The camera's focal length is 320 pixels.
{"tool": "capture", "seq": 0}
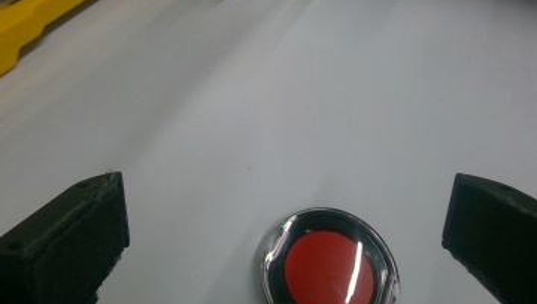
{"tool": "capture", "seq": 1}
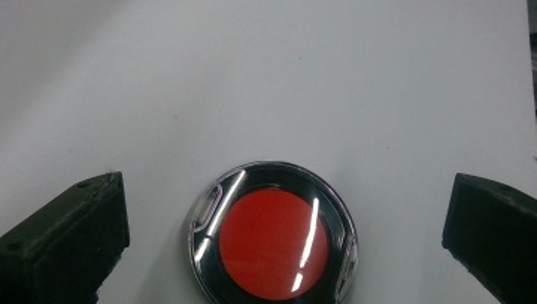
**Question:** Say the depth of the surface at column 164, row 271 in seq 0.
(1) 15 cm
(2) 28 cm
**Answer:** (1)

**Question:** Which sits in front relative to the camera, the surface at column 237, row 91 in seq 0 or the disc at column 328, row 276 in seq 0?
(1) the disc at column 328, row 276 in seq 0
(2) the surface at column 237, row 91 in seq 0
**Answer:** (1)

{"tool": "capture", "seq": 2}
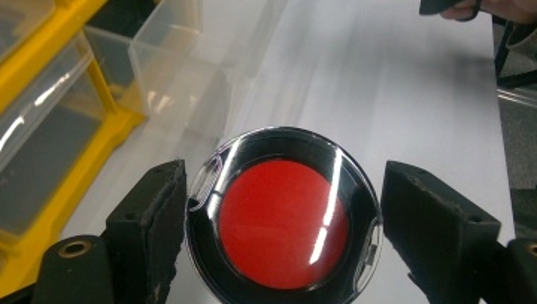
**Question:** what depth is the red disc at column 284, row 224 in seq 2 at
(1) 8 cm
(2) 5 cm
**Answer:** (1)

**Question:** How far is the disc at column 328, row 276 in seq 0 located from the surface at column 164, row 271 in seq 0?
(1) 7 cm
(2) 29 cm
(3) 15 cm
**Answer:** (1)

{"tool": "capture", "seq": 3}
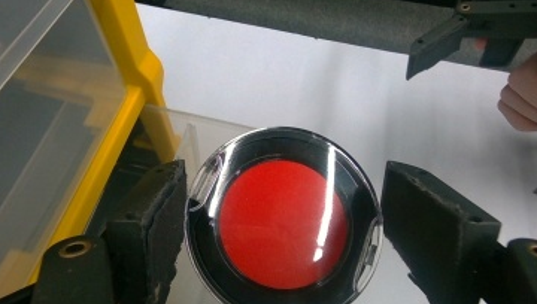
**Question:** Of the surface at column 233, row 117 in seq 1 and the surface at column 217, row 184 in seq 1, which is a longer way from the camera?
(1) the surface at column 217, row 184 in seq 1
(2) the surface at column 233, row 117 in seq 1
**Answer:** (2)

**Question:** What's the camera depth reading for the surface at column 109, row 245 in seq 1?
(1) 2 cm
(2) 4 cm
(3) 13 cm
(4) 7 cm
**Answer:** (4)

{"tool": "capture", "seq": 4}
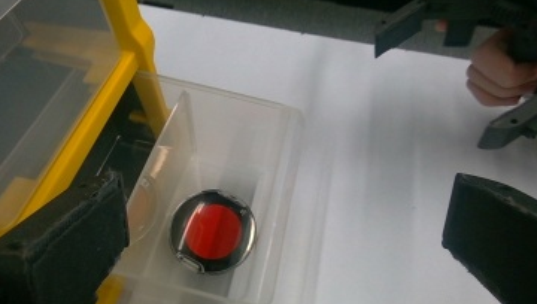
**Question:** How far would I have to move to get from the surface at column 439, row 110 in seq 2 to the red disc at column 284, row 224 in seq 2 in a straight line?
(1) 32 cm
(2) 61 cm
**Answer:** (1)

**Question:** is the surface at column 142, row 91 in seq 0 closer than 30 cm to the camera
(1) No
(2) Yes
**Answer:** (2)

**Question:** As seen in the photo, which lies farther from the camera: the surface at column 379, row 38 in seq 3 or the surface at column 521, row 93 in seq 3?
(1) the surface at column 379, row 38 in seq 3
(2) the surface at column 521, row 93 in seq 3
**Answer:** (1)

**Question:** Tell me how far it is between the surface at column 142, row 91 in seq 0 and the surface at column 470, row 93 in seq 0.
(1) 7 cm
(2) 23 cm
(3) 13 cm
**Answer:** (2)

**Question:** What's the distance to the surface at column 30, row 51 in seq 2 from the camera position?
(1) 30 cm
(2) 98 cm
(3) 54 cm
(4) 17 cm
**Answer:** (4)

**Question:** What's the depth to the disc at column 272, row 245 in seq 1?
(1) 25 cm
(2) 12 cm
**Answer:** (2)

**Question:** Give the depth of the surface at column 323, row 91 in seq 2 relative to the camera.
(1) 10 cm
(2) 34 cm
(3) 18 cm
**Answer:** (2)

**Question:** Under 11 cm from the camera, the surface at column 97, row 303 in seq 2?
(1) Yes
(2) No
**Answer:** (1)

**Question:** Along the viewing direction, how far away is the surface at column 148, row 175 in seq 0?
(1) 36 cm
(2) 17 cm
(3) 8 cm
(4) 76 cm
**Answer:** (2)

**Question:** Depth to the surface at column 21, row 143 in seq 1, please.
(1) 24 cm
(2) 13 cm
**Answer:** (2)

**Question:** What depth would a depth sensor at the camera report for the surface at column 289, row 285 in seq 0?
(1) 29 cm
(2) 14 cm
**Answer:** (2)

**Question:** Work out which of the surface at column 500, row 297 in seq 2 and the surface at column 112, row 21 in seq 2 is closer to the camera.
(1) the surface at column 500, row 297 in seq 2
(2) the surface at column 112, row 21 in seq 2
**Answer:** (1)

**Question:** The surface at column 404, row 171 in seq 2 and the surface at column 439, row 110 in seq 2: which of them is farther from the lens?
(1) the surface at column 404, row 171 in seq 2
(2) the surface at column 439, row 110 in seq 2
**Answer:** (2)

